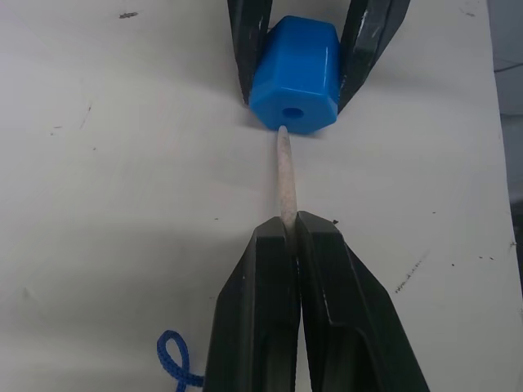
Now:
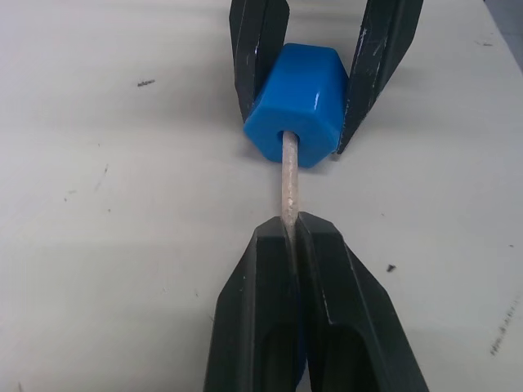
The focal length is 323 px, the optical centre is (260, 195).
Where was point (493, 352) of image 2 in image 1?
[397, 291]
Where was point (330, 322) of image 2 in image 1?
on the gripper
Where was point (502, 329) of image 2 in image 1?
[408, 276]
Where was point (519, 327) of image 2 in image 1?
[420, 277]
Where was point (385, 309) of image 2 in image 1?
on the gripper
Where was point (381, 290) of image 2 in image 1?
on the gripper
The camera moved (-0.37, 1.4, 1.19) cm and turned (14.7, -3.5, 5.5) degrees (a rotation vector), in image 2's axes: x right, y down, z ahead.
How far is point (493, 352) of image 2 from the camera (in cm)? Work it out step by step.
Same point in image 1: (397, 291)
Lens distortion: small
Corrected for the turn = (397, 291) rotated by (-14.7, 3.5, -5.5) degrees = (453, 378)
Shift in x = 453 - 493 = -40 px
Pixels from centre = 453 - 260 = 193 px
Depth = (focal length * move right - pixels from centre * move ahead) / shift = (323 * (-0.37) - 193 * 1.19) / (-40) = (-119.51 - 229.67) / (-40) = -349.18 / (-40) = 8.7 cm
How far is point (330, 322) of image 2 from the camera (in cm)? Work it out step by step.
Same point in image 1: it moves with the camera, so can't triangulate
Depth by eye ~ 5.8 cm
